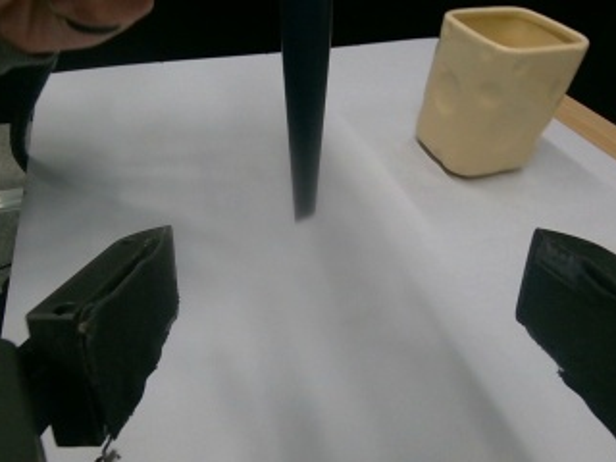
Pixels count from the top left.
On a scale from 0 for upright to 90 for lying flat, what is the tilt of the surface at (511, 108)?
2°
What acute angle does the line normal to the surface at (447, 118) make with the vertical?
88°
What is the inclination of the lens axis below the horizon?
45°
